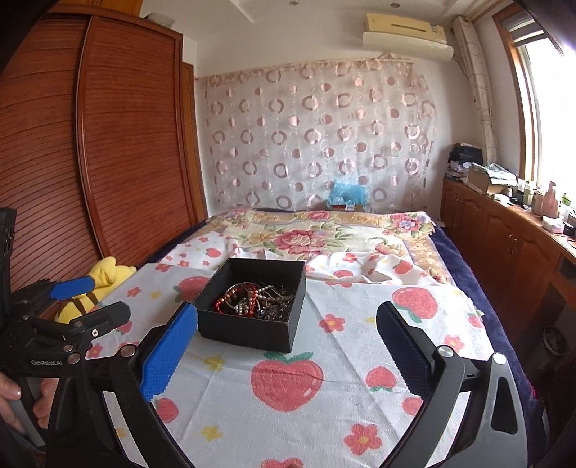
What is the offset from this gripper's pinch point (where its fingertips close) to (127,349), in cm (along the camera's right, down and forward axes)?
(-6.2, 0.4, -6.9)

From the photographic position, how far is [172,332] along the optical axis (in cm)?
8.1

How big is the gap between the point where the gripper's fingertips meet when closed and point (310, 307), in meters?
0.200

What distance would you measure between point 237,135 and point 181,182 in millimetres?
1035

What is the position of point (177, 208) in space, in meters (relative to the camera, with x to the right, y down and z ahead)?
(-0.666, -0.204, 1.222)

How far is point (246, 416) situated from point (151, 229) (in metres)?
1.114

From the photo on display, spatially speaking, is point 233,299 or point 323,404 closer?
point 323,404

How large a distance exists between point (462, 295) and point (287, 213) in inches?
51.21

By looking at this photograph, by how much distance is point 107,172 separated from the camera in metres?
0.702

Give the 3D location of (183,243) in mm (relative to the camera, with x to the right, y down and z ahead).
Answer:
(-529, 5, 1043)

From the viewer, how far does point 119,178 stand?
2.545 feet

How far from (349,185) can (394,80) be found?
114.5cm

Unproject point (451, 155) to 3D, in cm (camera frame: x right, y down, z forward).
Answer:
(155.8, -82.5, 155.8)

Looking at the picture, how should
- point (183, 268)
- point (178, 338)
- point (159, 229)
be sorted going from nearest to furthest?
1. point (178, 338)
2. point (183, 268)
3. point (159, 229)

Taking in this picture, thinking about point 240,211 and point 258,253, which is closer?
point 258,253

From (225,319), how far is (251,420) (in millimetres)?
118

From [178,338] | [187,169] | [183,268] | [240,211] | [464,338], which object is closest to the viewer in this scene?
[178,338]

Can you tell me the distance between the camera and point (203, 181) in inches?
89.50

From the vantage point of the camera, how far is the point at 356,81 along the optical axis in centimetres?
153.7

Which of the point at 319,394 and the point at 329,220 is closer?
the point at 319,394

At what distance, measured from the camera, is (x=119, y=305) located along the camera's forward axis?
0.127 m

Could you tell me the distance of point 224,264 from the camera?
0.340m

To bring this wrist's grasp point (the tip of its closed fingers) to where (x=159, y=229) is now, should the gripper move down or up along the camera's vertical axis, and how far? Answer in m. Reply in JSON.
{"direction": "up", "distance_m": 0.107}

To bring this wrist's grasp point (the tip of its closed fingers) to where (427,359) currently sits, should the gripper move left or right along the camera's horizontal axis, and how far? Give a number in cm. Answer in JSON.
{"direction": "right", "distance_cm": 4.7}

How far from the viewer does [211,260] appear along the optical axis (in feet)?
3.184

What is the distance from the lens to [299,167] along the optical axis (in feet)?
6.619

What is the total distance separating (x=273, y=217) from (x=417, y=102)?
66.39 inches
